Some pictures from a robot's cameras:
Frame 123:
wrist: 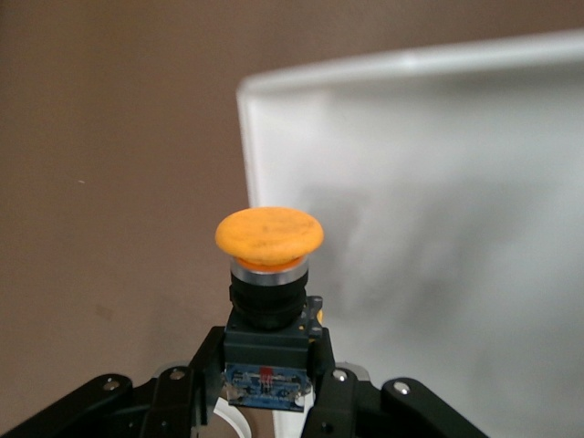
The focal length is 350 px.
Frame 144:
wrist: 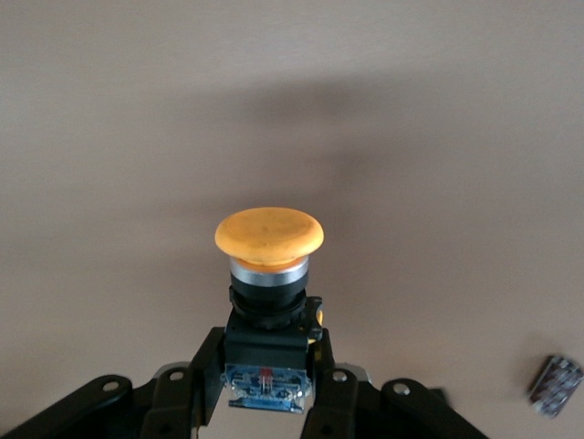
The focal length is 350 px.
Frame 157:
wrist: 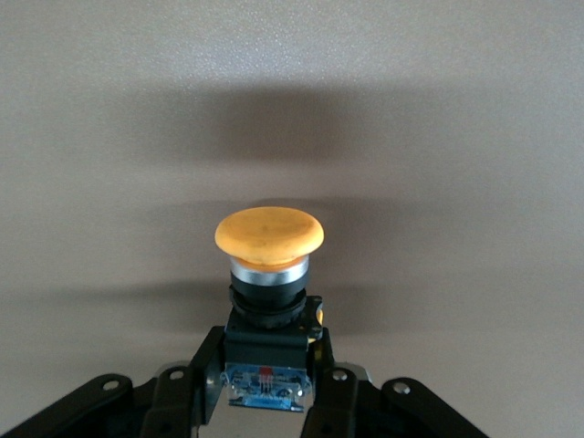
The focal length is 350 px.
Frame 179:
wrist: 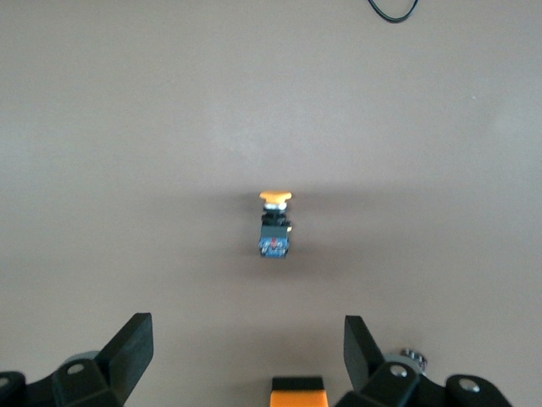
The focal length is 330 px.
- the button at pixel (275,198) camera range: 39.0 cm.
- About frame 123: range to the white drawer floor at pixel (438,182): 19.3 cm.
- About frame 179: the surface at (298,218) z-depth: 42.4 cm.
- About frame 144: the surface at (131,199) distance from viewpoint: 32.6 cm.
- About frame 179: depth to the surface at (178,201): 42.7 cm.
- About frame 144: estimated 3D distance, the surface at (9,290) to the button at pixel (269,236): 38.6 cm.
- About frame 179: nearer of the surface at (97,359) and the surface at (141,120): The surface at (97,359).
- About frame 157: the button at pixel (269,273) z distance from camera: 12.5 cm.
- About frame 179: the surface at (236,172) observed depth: 42.0 cm.
